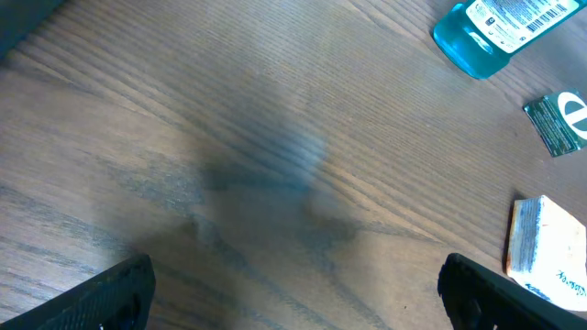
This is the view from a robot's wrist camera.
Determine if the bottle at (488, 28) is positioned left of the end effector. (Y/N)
N
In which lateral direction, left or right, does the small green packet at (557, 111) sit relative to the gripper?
right
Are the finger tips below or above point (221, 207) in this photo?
below
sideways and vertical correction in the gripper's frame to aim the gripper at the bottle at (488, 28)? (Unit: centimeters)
17.7 right, then 6.6 up
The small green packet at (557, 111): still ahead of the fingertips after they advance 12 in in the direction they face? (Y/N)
N
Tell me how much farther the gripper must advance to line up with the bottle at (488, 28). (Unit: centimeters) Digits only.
22.7
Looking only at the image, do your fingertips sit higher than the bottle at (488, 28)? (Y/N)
N
